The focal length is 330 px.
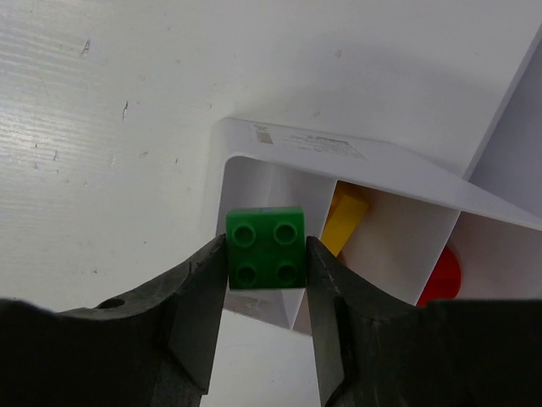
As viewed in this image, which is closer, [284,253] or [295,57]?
[284,253]

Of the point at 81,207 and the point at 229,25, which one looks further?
the point at 81,207

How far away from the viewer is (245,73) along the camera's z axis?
0.670ft

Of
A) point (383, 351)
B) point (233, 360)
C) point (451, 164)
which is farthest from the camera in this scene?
point (233, 360)

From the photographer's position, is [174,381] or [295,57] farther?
[295,57]

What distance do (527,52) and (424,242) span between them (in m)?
0.196

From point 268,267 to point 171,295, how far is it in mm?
56

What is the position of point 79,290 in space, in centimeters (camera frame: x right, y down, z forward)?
(-14.8, 6.6, 24.5)

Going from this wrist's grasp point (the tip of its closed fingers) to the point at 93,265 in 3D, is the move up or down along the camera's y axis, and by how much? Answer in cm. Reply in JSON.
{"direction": "down", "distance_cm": 2.8}

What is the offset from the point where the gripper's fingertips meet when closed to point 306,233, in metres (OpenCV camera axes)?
(0.020, -0.002, 0.019)

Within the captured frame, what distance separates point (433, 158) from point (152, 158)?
213 millimetres

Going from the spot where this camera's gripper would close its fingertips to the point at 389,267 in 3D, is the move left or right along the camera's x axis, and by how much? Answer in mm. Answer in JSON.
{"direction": "right", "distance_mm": 67}

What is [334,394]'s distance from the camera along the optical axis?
0.250 ft

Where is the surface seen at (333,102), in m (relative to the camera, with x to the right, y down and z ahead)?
(0.038, -0.068, 0.226)

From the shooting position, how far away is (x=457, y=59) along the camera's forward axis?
235 mm

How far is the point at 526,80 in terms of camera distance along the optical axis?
27.5 cm

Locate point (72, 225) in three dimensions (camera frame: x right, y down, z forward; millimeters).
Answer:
(-138, 16, 222)

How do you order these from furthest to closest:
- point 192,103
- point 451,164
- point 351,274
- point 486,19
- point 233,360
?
point 233,360
point 451,164
point 486,19
point 192,103
point 351,274

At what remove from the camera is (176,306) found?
2.91 inches

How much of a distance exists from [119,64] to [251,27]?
78 millimetres

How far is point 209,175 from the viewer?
22.5 centimetres

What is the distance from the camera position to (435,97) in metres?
0.243

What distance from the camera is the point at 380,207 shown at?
197 millimetres

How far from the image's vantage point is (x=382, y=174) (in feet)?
0.534

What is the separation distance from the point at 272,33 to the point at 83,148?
13.4cm

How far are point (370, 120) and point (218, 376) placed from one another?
0.277 metres

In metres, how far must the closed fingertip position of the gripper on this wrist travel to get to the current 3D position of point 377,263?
0.080
